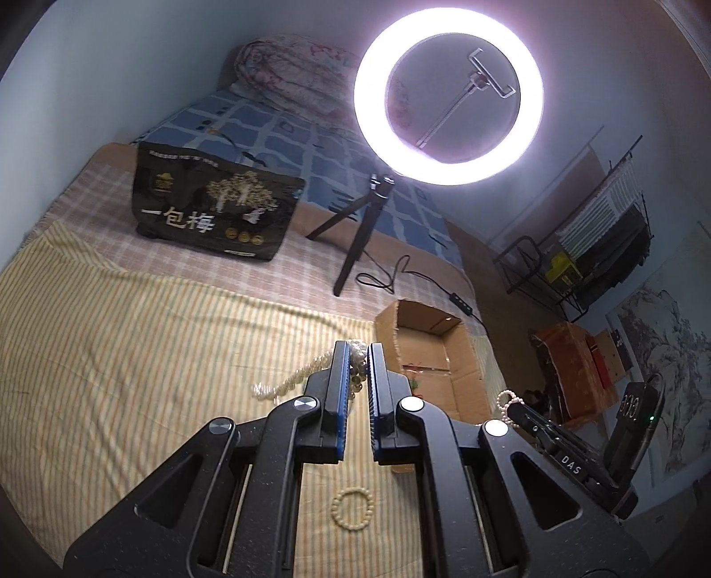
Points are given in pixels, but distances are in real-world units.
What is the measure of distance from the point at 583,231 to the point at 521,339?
99.8 centimetres

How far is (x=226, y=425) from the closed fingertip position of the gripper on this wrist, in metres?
0.076

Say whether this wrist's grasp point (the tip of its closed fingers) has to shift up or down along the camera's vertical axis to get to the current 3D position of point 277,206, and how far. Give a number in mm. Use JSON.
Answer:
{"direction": "up", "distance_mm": 135}

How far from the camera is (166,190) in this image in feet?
0.909

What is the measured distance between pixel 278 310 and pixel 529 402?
1.376 meters

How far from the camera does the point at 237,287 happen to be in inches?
14.00

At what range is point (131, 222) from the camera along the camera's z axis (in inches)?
11.94

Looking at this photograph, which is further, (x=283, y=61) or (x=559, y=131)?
(x=559, y=131)

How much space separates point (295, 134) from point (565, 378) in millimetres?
1892

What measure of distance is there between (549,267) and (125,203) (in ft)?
8.061

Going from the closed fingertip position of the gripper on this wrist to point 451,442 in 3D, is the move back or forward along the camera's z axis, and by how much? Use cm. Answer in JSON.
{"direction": "back", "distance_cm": 7.0}

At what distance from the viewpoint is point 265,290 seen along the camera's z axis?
38.1 cm

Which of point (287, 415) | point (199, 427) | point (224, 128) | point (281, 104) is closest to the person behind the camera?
point (287, 415)

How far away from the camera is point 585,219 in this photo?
1.434m

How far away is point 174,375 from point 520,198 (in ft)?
7.560

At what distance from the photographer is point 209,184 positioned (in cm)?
29.5

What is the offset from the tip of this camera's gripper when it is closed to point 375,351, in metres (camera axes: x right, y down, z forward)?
(0.008, -0.005, -0.019)

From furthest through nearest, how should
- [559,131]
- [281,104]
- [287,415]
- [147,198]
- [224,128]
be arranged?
[559,131], [281,104], [224,128], [147,198], [287,415]

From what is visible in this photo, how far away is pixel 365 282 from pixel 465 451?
420mm

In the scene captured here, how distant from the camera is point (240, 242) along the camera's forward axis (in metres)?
0.363

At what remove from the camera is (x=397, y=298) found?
528 millimetres

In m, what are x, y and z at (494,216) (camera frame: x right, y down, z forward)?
(1.110, -0.520, 1.964)

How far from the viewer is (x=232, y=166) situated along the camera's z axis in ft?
0.938

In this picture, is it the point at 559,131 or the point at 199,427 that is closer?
the point at 199,427

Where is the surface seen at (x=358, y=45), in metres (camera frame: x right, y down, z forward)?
(0.008, -0.894, 0.752)

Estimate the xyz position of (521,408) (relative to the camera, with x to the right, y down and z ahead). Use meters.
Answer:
(0.159, 0.123, 0.207)
